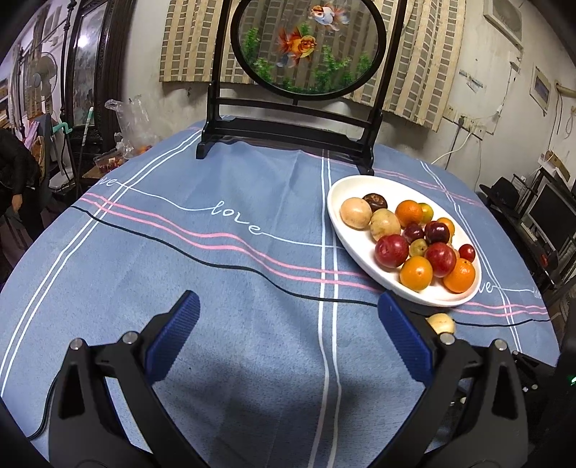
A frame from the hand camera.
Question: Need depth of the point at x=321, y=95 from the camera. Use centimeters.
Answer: 37.7 cm, roughly.

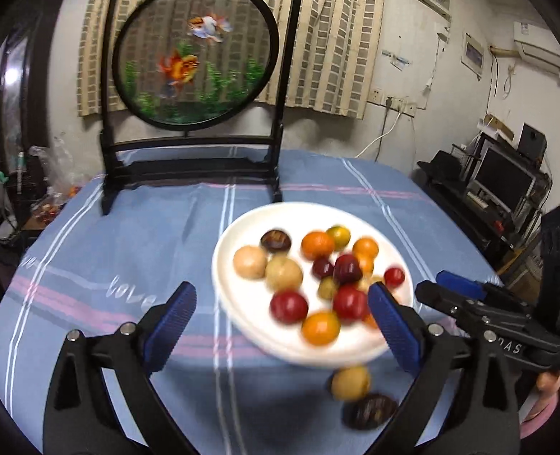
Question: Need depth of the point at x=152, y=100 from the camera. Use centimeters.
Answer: 29.5 cm, roughly.

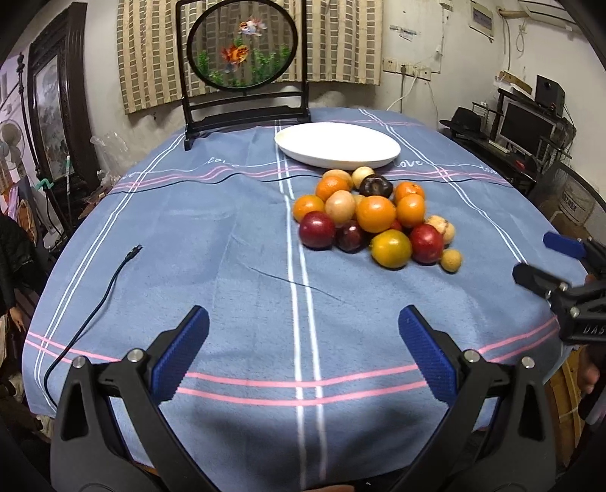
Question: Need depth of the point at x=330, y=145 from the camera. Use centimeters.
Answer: 48.0 cm, roughly.

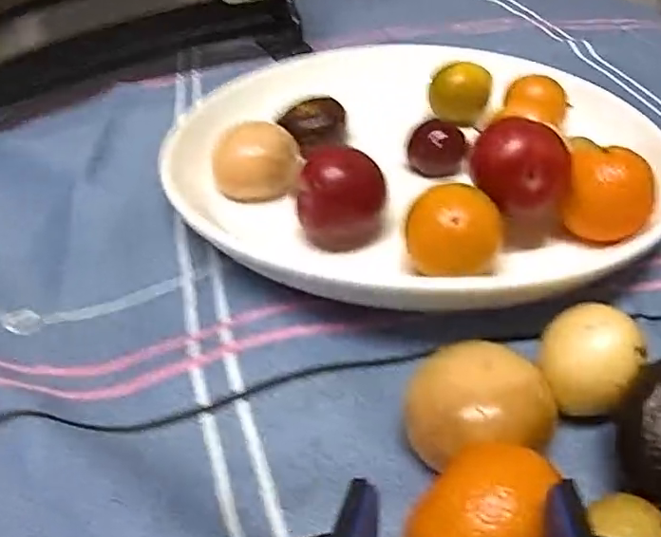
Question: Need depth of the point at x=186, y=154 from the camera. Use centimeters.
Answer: 28.3 cm, roughly.

